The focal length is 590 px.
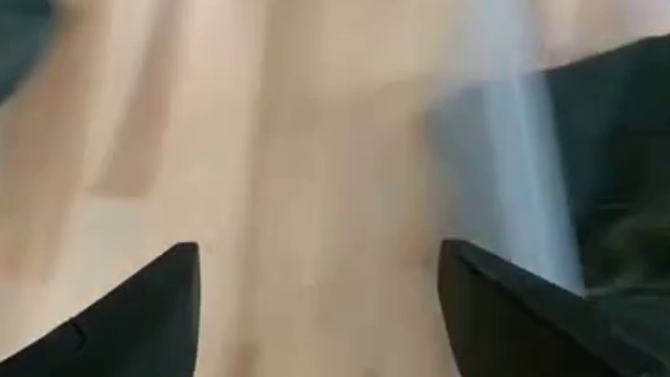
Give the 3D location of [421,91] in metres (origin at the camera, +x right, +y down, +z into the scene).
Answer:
(0.051, -0.058, 0.364)

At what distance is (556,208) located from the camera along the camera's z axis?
34.8cm

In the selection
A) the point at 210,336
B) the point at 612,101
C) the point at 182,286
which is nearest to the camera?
the point at 182,286

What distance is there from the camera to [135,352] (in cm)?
6.5

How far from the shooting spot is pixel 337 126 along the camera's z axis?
35.1 centimetres

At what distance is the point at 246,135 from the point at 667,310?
0.25m

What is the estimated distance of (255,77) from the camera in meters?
0.35

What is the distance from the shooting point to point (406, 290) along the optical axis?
1.101 ft

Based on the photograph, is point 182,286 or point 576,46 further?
point 576,46

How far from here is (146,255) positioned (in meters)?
0.32

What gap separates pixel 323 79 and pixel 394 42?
0.169 ft

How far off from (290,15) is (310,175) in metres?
0.10

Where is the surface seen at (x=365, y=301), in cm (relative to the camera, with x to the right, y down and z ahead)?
(1.6, 6.2, 33.0)

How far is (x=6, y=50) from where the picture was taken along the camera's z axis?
31.2 centimetres

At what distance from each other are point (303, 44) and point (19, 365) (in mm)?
318

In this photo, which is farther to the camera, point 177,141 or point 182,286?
point 177,141

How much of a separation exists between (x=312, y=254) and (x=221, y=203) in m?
0.06

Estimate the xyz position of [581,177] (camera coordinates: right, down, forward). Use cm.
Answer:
(14.0, -0.6, 35.4)

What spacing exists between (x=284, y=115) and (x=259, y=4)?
0.07m

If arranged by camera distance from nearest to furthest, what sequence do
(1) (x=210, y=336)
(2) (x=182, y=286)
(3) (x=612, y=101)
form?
(2) (x=182, y=286) < (1) (x=210, y=336) < (3) (x=612, y=101)

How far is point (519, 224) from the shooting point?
0.34 metres

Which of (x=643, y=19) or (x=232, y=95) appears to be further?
(x=643, y=19)

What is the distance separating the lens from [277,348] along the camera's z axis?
31.7 centimetres
